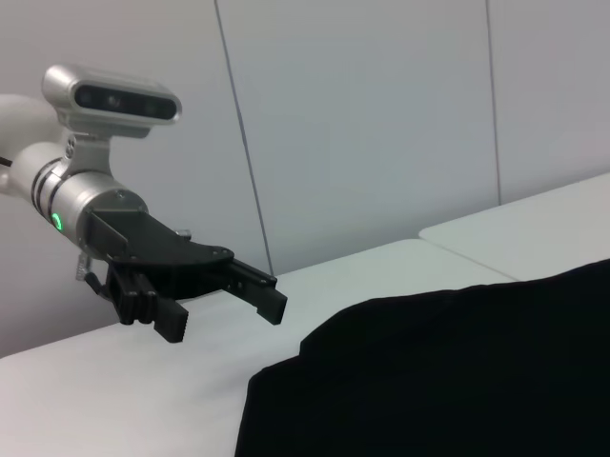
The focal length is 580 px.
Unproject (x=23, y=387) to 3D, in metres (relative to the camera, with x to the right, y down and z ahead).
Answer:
(-0.310, 0.170, 0.628)

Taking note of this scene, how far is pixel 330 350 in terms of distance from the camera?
57.5 cm

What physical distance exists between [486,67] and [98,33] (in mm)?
566

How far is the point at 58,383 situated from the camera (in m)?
0.627

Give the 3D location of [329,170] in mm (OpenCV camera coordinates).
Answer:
(28, -91, 886)

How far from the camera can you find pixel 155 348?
0.667 meters

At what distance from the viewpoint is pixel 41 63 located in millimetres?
740

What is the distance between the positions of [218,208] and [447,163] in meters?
0.373

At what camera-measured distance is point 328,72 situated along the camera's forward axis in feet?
2.761

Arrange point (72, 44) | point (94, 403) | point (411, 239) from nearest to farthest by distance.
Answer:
point (94, 403), point (72, 44), point (411, 239)

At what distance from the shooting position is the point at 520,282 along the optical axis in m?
0.656

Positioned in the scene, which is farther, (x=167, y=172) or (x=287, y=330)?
(x=167, y=172)

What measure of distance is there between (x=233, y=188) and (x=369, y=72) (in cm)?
26.4

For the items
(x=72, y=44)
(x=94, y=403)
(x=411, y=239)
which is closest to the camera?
(x=94, y=403)

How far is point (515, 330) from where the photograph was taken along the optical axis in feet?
1.819

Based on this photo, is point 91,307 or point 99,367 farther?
point 91,307

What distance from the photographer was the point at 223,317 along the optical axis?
719 mm

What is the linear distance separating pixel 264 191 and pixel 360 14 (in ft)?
0.951

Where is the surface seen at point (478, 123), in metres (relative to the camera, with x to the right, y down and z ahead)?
(0.269, -0.171, 0.928)

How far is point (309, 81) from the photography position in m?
0.838

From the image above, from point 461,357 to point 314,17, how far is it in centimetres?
52.2

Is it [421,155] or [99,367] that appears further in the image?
[421,155]

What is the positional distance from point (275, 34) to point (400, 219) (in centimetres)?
34.8
